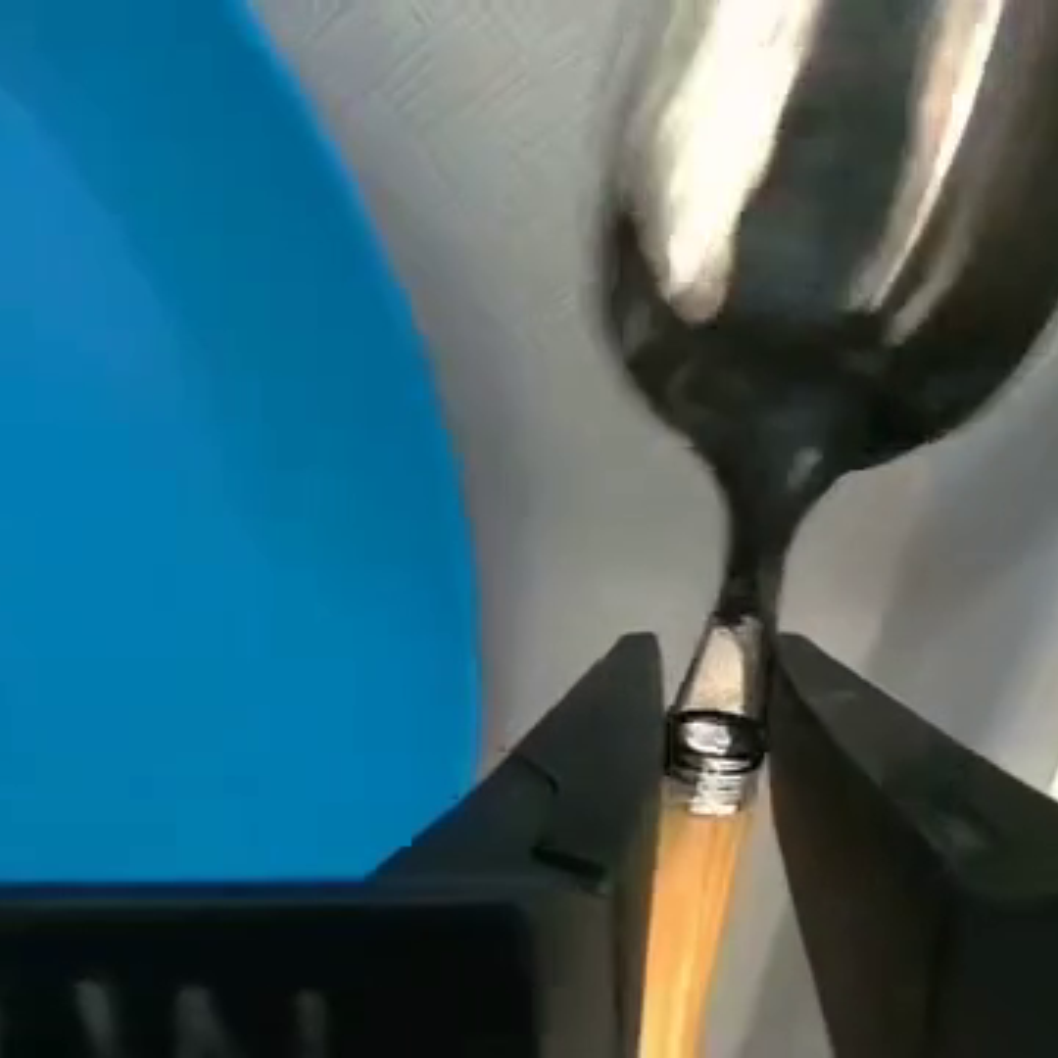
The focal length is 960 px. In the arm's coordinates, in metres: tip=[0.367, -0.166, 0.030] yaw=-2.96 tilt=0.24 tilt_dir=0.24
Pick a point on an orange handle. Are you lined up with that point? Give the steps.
Orange handle: pixel (703, 809)
Going straight down, the gripper lands at: (736, 690)
Error right in the image ≈ -0.001 m
Error up in the image ≈ -0.005 m
Image right, in the arm's axes = (cos(yaw), sin(yaw)) = (cos(-2.96), sin(-2.96)) = (-0.984, -0.181)
Image up, in the arm's axes = (-sin(yaw), cos(yaw)) = (0.181, -0.984)
Move = error right × image right + error up × image up = -0.001 × (-0.984, -0.181) + (-0.005) × (0.181, -0.984) = (0.000, 0.005) m
Goal = tip + move = (0.367, -0.166) + (0.000, 0.005) = (0.367, -0.161) m
Length of the move = √(0.000² + 0.005²) = 0.005 m
Lined up (within 0.02 m)? 0.005 < 0.02, so yes
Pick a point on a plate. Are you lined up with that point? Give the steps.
Plate: pixel (4, 442)
Going straight down, the gripper lands at: (736, 690)
Error right in the image ≈ -0.124 m
Error up in the image ≈ 0.014 m
Image right, in the arm's axes = (cos(yaw), sin(yaw)) = (cos(-2.96), sin(-2.96)) = (-0.984, -0.181)
Image up, in the arm's axes = (-sin(yaw), cos(yaw)) = (0.181, -0.984)
Move = error right × image right + error up × image up = -0.124 × (-0.984, -0.181) + 0.014 × (0.181, -0.984) = (0.125, 0.009) m
Goal = tip + move = (0.367, -0.166) + (0.125, 0.009) = (0.492, -0.157) m
Length of the move = √(0.125² + 0.009²) = 0.125 m
Lined up (within 0.02 m)? 0.125 ≥ 0.02, so no
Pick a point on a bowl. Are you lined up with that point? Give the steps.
Bowl: pixel (60, 471)
Going straight down, the gripper lands at: (736, 690)
Error right in the image ≈ -0.114 m
Error up in the image ≈ 0.010 m
Image right, in the arm's axes = (cos(yaw), sin(yaw)) = (cos(-2.96), sin(-2.96)) = (-0.984, -0.181)
Image up, in the arm's axes = (-sin(yaw), cos(yaw)) = (0.181, -0.984)
Move = error right × image right + error up × image up = -0.114 × (-0.984, -0.181) + 0.010 × (0.181, -0.984) = (0.114, 0.011) m
Goal = tip + move = (0.367, -0.166) + (0.114, 0.011) = (0.481, -0.155) m
Length of the move = √(0.114² + 0.011²) = 0.115 m
Lined up (within 0.02 m)? 0.115 ≥ 0.02, so no
